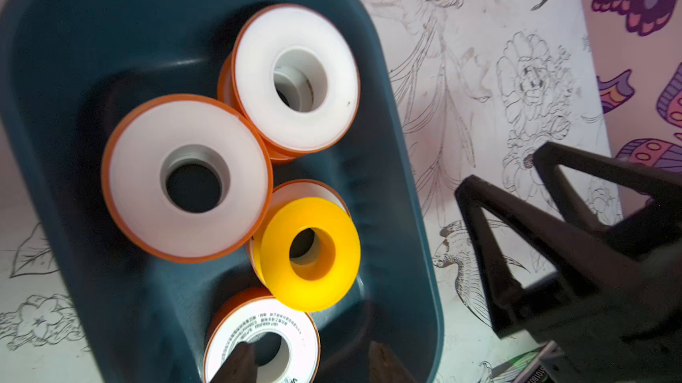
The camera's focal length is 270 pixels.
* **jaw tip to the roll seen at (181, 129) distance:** 10.3 cm
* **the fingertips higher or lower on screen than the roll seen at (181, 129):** lower
